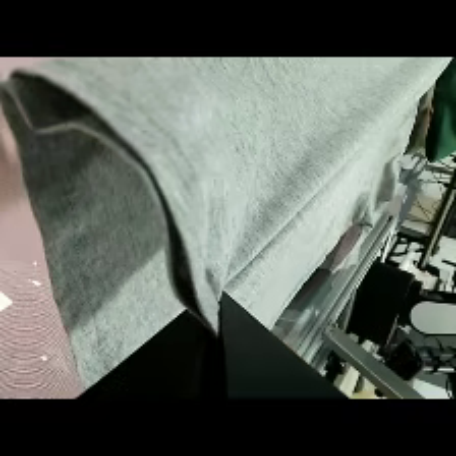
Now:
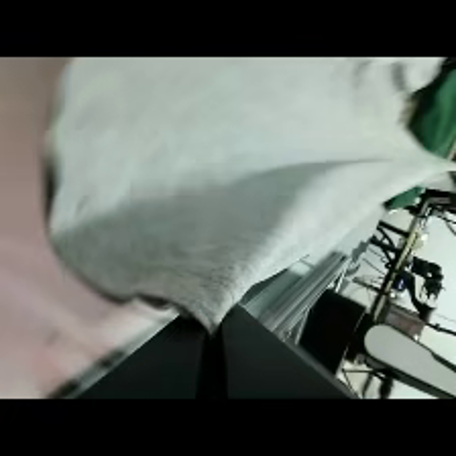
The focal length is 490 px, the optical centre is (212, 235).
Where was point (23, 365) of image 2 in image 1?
out of view
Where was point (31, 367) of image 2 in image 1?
out of view
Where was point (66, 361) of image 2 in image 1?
out of view
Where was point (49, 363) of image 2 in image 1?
out of view
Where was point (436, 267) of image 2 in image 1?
out of view
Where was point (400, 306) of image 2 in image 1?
out of view
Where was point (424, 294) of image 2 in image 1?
out of view
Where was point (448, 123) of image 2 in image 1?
out of view
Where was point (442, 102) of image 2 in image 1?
out of view
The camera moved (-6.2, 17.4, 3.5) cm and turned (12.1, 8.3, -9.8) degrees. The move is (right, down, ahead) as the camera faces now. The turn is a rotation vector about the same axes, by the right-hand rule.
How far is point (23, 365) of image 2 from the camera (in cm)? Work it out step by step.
In image 1: out of view, so can't triangulate
Depth ≈ 23.3 cm
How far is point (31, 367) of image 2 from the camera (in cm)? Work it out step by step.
In image 1: out of view, so can't triangulate
Depth ≈ 23.9 cm
